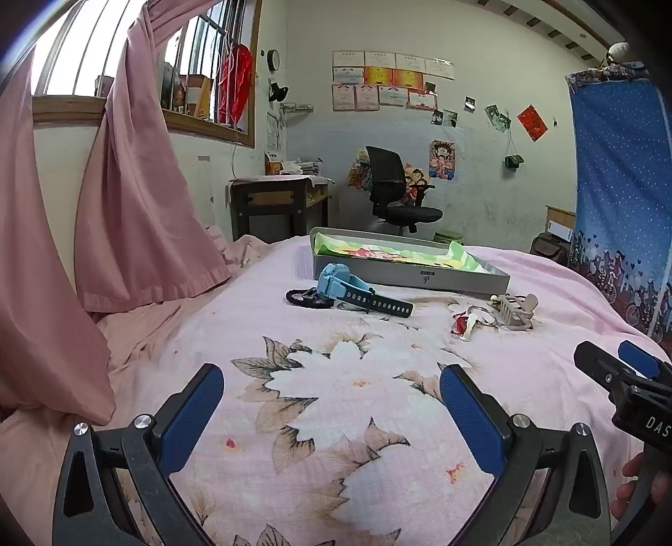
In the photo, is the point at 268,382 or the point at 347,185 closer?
the point at 268,382

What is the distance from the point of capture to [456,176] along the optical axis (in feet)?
6.545

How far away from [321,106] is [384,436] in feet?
8.012

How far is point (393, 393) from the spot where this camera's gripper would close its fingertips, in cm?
6.0

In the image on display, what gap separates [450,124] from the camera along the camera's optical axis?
1800 mm

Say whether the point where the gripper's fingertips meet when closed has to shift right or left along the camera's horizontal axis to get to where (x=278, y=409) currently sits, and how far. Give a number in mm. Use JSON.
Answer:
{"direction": "left", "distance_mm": 34}

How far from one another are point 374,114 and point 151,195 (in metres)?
2.058

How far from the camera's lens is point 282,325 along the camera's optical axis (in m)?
0.238

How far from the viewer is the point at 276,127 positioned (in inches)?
67.03

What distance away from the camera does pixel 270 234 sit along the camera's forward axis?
147.2cm

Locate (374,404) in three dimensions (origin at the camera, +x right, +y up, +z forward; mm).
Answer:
(27, -71, 153)

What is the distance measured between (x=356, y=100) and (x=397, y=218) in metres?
1.172

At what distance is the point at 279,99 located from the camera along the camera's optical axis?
1448mm

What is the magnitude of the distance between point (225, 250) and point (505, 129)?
8.667ft

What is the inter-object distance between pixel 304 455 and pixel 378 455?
0.041 metres

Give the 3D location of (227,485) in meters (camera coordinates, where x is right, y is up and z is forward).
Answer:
(-0.056, -0.102, 0.102)

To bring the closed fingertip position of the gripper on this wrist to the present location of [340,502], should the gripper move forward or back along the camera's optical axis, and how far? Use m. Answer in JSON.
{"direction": "back", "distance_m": 0.033}

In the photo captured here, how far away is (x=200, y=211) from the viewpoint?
0.889 metres

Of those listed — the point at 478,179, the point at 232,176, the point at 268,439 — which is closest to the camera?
the point at 268,439

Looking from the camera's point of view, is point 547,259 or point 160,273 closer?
point 160,273

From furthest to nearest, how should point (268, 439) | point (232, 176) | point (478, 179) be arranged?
point (478, 179), point (232, 176), point (268, 439)

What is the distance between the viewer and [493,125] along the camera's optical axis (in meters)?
1.720

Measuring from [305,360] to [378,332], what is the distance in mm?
76

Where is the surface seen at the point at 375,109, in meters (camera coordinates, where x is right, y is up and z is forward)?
(0.376, 1.607, 1.827)

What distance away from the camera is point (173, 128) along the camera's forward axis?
0.625 meters

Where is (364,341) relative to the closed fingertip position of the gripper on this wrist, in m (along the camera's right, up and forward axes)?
(0.028, -0.006, 0.088)

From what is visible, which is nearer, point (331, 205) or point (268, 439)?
point (268, 439)
